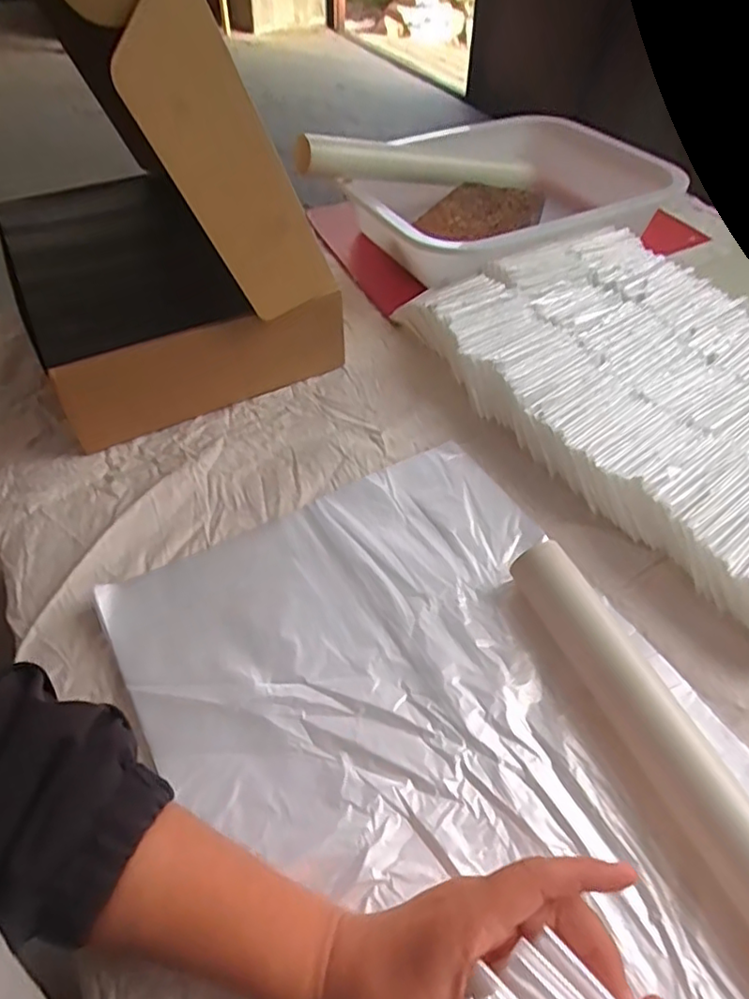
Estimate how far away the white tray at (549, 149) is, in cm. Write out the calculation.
Opposite edges: (371, 240), (663, 159)
True size: about 37.1 cm
Size in pixels = sqrt((663 - 371)^2 + (240 - 159)^2) = 303 px
Focal length: about 600 px
Depth = focal length * true size / size in pixels = 600 * 37.1 / 303 = 73.5 cm
